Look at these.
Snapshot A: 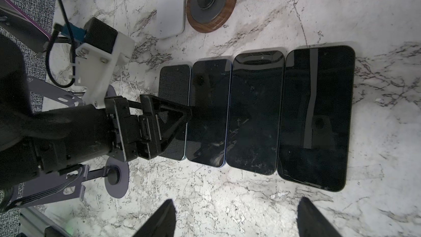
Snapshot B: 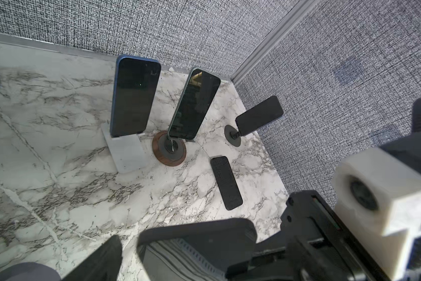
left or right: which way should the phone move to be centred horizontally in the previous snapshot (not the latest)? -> left
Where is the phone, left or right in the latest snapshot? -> left
